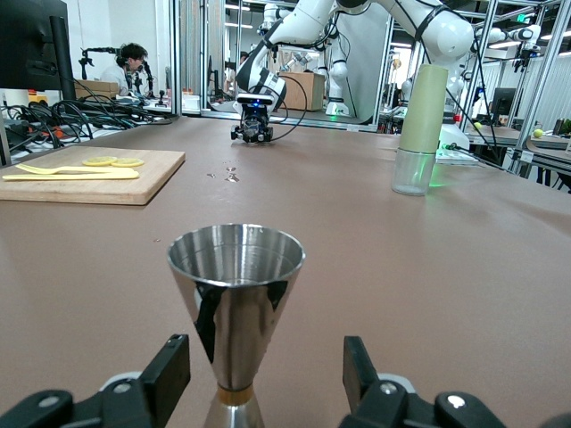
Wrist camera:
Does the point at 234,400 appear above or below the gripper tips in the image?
Below

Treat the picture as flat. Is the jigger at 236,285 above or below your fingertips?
Above

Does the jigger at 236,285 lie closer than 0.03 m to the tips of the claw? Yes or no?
No

